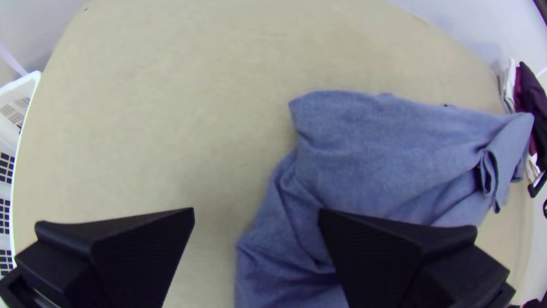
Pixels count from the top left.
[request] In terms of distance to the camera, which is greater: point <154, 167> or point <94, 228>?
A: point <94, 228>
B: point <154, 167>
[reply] B: point <154, 167>
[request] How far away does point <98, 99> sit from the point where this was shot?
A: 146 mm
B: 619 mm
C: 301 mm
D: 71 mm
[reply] A: 146 mm
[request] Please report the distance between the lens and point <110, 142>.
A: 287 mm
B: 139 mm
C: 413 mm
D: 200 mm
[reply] B: 139 mm
